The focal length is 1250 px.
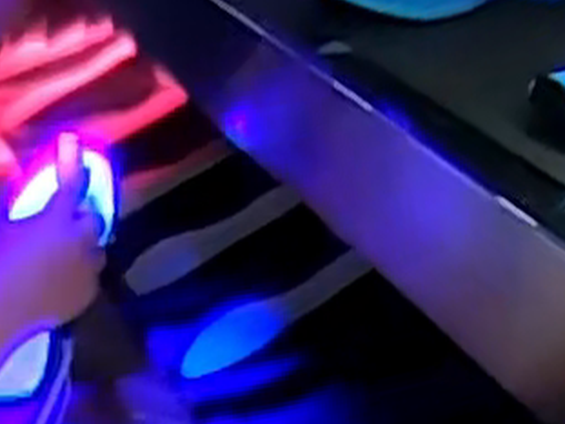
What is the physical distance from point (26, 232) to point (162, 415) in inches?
11.71

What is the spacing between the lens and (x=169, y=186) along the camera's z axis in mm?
1791

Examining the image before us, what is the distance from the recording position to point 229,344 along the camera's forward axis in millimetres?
1380

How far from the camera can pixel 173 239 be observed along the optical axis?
162.7 cm

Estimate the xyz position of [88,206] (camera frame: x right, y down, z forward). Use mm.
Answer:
(-157, -3, 1057)

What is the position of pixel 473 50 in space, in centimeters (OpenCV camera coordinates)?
(15.1, -12.8, 99.0)

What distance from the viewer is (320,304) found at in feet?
4.578

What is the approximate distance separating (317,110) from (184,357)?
0.561 meters

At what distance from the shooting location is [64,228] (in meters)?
1.052

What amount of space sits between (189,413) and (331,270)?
0.837 feet

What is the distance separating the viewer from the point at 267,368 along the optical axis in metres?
1.335

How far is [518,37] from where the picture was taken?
99.5cm

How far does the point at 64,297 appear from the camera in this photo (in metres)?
0.996

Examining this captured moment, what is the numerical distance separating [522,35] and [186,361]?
0.552 meters

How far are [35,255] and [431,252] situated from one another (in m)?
0.359

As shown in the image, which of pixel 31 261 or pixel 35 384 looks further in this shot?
pixel 35 384

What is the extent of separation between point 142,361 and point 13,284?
0.960 ft

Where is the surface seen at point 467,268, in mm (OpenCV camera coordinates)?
(124, 37, 832)

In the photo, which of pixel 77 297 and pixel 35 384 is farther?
pixel 35 384

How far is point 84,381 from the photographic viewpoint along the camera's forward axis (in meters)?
1.223
